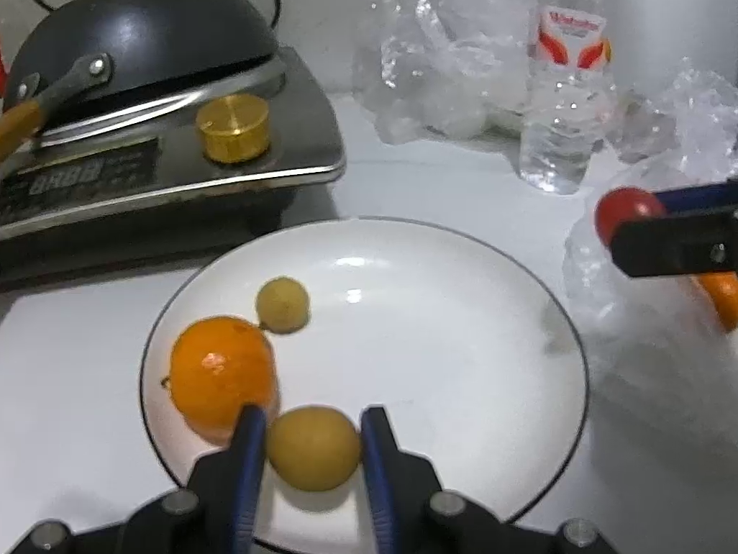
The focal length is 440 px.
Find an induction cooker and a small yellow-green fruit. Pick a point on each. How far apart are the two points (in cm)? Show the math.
Induction cooker: at (162, 176), depth ≈ 22.0 cm
Small yellow-green fruit: at (282, 303), depth ≈ 19.9 cm
Gap in the image plane ≈ 9.5 cm
Depth gap = 22.0 - 19.9 = 2.1 cm
Straight-line distance = √(gap in the image plane² + depth gap²) = √(9.5² + 2.1²) = 9.7 cm
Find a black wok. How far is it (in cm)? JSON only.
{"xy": [139, 39], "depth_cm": 28.5}
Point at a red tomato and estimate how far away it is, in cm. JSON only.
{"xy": [621, 211], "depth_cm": 11.5}
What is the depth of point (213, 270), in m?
0.21
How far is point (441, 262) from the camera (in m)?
0.22
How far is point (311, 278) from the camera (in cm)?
22.7
